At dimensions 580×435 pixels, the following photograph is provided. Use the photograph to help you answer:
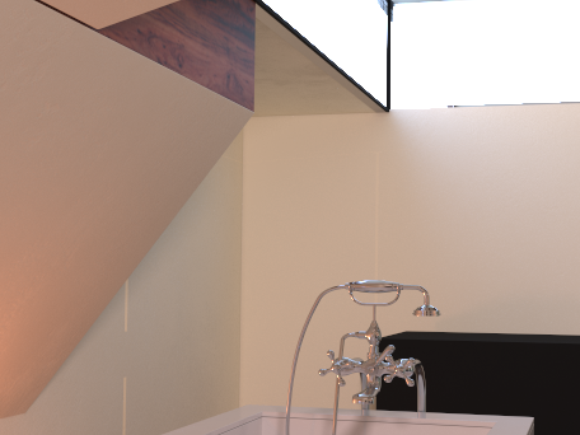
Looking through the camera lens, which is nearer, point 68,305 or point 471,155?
point 68,305

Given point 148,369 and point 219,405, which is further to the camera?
point 219,405

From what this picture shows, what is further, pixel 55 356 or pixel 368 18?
pixel 368 18

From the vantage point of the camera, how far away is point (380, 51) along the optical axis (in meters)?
6.03

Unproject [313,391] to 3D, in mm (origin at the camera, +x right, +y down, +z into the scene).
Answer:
(125, 929, 6005)

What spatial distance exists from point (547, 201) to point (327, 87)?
1.34 m

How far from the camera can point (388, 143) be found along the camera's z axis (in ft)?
19.6

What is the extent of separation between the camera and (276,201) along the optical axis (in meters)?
6.11

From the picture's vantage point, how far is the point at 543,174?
227 inches

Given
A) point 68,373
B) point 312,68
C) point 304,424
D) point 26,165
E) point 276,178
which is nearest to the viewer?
point 26,165

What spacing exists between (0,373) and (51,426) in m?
0.67

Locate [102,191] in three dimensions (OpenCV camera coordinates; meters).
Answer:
(-0.51, -0.07, 3.06)

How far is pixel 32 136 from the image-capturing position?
254cm

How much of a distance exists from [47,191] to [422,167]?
3.40 m

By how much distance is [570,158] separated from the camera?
5.74 m

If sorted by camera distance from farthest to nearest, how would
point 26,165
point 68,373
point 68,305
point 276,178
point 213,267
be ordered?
point 276,178 > point 213,267 > point 68,373 > point 68,305 > point 26,165

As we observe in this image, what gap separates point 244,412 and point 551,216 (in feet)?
10.2

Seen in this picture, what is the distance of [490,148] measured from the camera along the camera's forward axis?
19.2ft

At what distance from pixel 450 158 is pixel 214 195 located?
125cm

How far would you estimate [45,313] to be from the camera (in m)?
3.32

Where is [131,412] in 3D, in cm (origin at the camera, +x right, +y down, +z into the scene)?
(-66, 82, 466)

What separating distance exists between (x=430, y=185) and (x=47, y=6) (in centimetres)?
385

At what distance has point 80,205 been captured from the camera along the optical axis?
301cm
